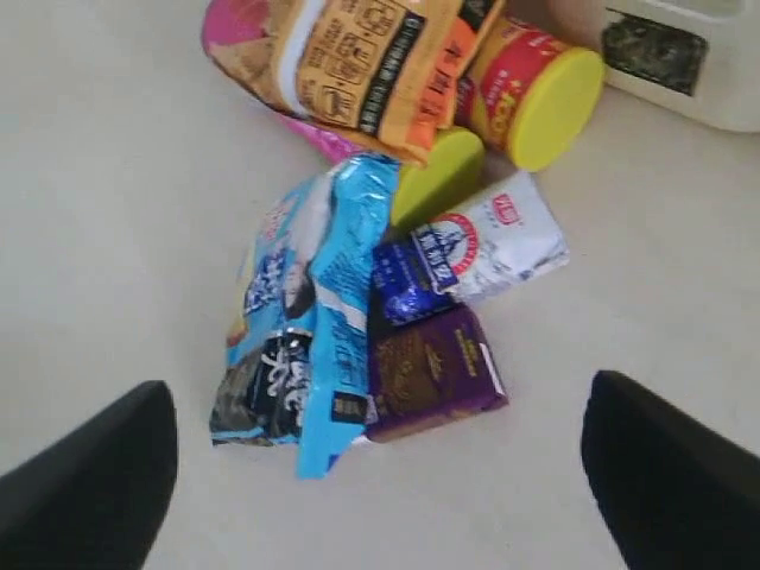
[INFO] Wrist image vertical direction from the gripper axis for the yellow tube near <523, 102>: up
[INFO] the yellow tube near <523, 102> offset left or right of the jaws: right by 0.076 meters
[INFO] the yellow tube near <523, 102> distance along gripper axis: 0.206 meters
